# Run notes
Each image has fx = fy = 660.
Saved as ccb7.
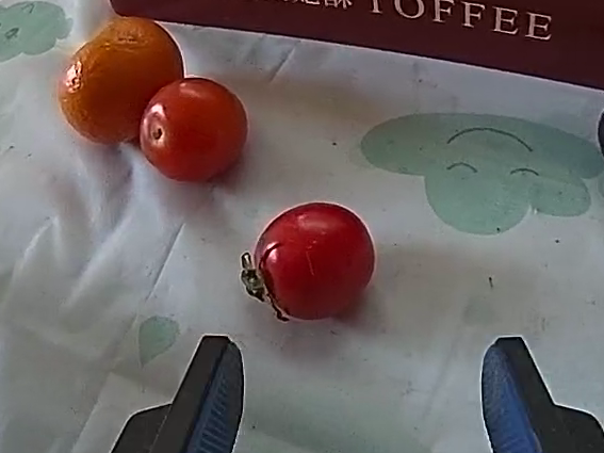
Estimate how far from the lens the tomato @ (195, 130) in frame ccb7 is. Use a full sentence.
The camera is separated from the tomato @ (195, 130) in frame ccb7 by 0.177 m.
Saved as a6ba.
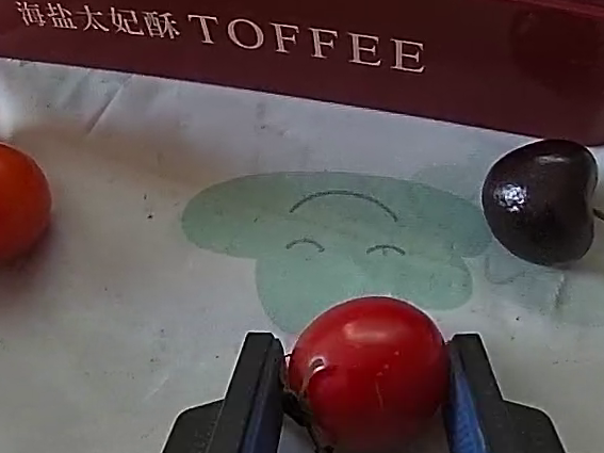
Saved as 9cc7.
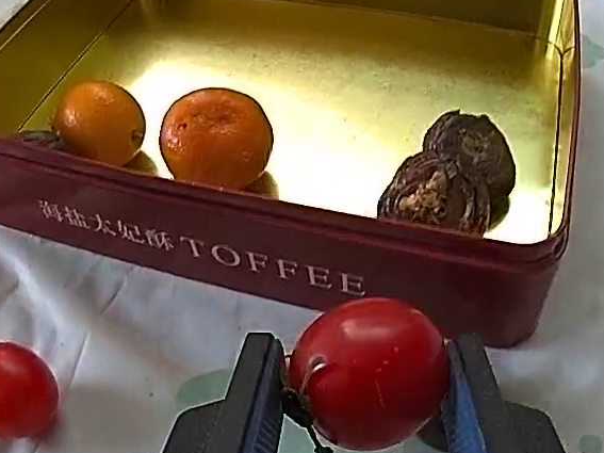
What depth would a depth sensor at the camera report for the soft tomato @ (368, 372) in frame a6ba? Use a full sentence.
The range from the camera to the soft tomato @ (368, 372) in frame a6ba is 0.106 m.
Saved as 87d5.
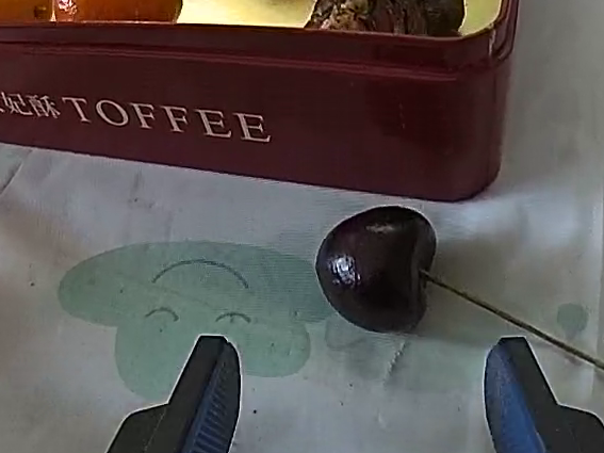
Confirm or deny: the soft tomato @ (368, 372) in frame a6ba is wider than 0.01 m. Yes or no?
Yes
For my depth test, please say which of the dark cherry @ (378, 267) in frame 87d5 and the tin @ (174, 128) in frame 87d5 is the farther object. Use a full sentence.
Looking at the dark cherry @ (378, 267) in frame 87d5 and the tin @ (174, 128) in frame 87d5, the one further back is the tin.
